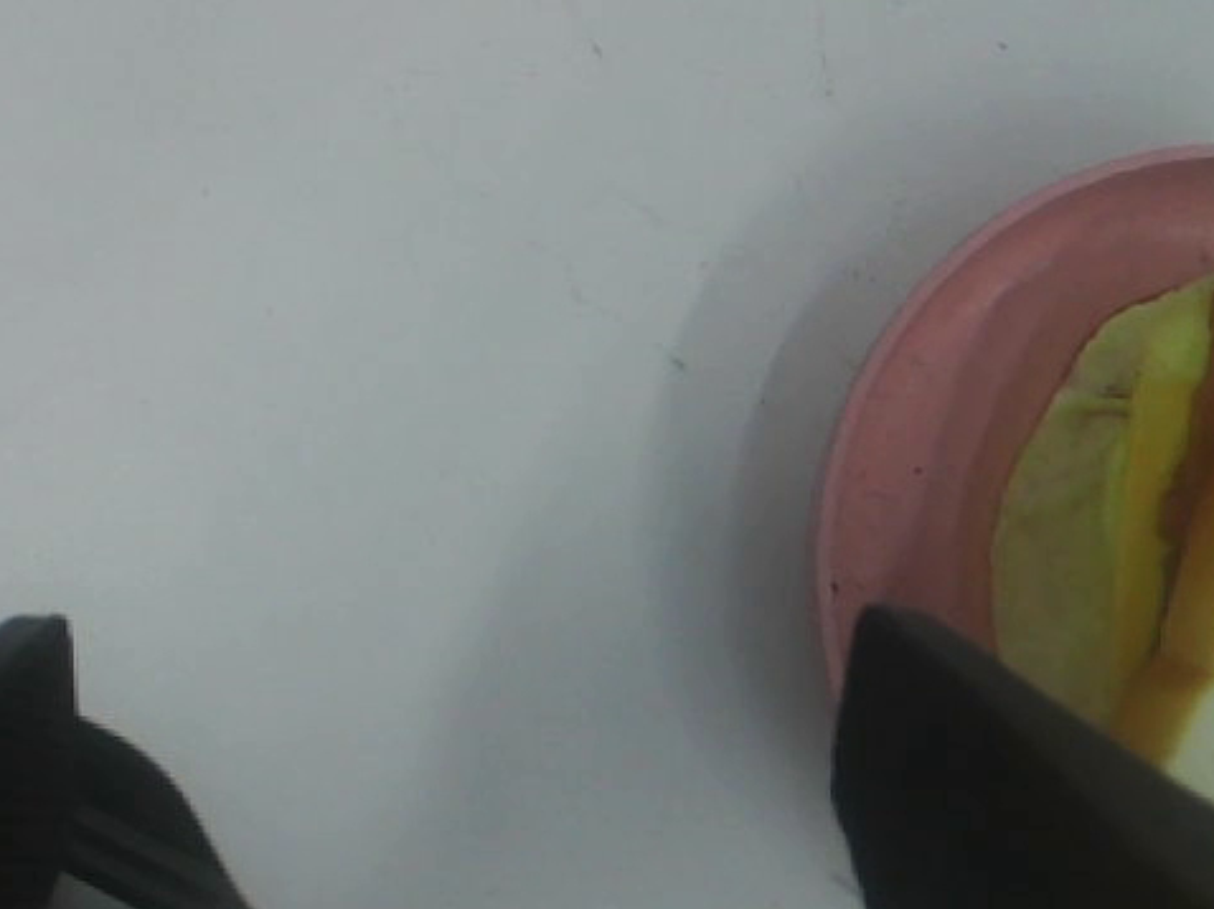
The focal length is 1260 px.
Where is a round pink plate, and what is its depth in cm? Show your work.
Pixel: (918, 453)
Edges: (825, 650), (1180, 151)
Size in pixels = sqrt((1180 - 825)^2 + (650 - 151)^2) = 612 px
Real size: about 13.9 cm
Distance from the camera = focal length * real size / size in pixels = 1260 * 13.9 / 612 = 28.6 cm
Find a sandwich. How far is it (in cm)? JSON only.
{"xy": [1146, 539], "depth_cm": 28.5}
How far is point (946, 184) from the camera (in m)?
0.32
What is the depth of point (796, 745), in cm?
30.3
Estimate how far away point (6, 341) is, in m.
0.31
